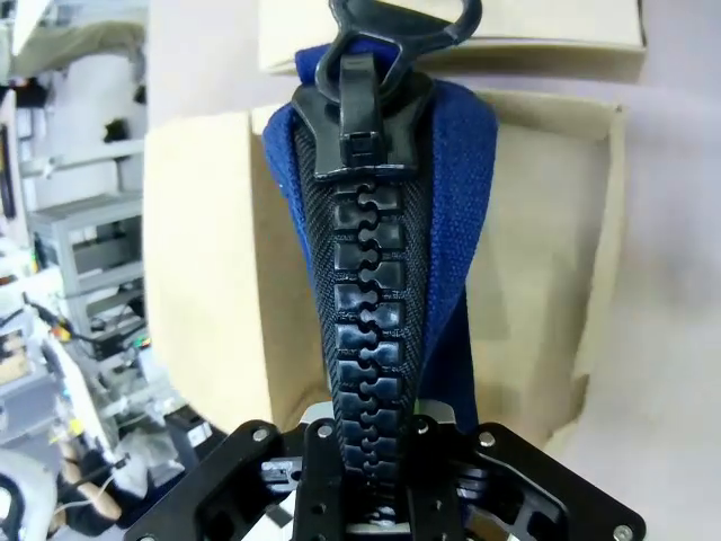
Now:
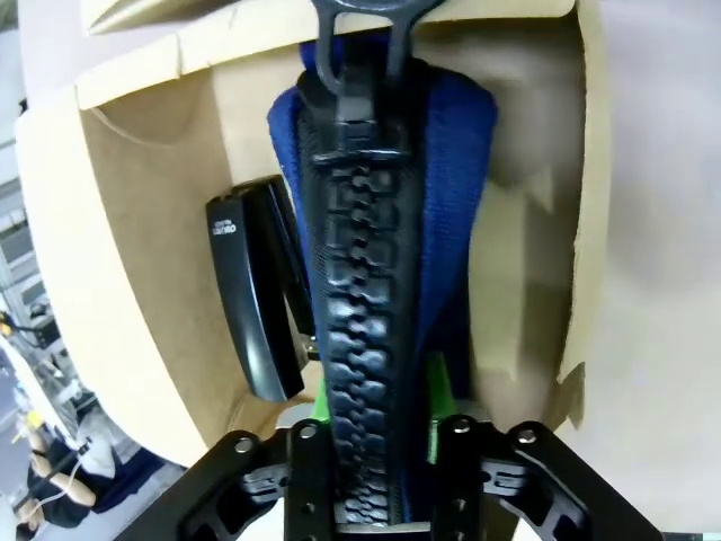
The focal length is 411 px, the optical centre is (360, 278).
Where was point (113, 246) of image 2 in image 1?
[251, 247]
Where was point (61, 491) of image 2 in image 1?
[87, 500]
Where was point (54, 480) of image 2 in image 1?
[82, 488]
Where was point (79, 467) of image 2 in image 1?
[111, 481]
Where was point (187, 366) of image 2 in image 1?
[287, 360]
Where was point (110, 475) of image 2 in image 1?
[141, 495]
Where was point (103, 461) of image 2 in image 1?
[136, 480]
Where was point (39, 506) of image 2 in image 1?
[62, 509]
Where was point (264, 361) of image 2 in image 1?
hidden
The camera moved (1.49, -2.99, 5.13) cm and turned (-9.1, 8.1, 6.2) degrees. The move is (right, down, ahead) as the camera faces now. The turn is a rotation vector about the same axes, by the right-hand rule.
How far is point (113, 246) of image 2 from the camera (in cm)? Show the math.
Same point in image 1: (251, 247)
Lens distortion: too large to triangulate
Estimated depth ≈ 16.4 cm
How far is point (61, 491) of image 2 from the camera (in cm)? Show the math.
Same point in image 1: (87, 500)
Lens distortion: too large to triangulate
Estimated depth ≈ 154.6 cm
